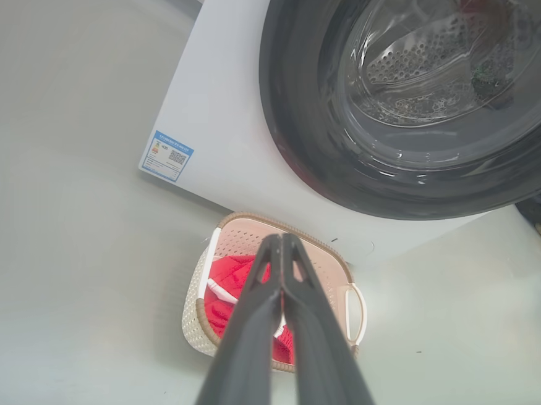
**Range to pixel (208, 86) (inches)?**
17.2

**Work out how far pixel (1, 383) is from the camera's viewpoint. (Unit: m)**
0.361

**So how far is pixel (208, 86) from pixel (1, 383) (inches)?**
18.4

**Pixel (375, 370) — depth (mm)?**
683

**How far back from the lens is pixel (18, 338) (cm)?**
39.4

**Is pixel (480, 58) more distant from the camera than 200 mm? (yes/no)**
yes

